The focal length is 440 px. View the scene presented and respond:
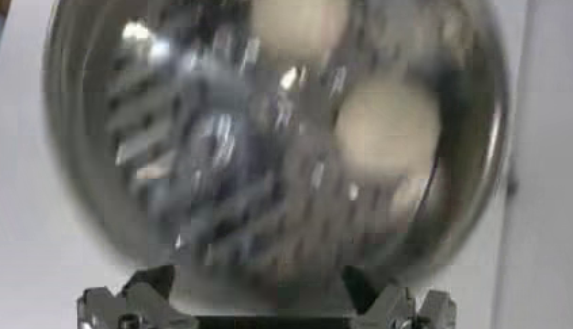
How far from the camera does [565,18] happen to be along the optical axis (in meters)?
0.542

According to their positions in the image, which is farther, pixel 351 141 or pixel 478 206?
pixel 351 141

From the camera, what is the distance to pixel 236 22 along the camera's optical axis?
0.345m

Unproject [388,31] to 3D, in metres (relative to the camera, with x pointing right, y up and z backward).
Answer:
(0.075, 0.100, -0.344)

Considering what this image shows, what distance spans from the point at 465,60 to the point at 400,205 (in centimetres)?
10.7

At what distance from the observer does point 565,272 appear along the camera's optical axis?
47.7cm

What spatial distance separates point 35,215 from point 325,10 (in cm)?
33.8

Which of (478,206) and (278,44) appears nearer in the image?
(478,206)

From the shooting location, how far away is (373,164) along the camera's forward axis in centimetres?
33.2

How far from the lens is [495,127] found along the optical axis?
0.300m

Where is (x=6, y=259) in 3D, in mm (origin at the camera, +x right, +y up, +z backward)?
(-278, -94, -410)

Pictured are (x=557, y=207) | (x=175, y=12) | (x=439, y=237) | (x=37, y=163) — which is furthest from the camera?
(x=557, y=207)

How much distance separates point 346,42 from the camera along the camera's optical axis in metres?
0.348

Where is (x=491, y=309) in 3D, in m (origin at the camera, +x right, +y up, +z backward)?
(0.233, -0.167, -0.533)

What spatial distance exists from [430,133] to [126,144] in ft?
0.712

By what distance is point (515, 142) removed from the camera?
56.6cm

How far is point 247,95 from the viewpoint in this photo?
1.120 ft

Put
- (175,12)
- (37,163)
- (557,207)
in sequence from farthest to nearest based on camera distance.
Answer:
(557,207), (37,163), (175,12)

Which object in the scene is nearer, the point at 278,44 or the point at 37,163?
the point at 278,44

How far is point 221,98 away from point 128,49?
0.078m

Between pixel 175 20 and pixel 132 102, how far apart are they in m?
0.071

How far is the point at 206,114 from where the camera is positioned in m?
0.335
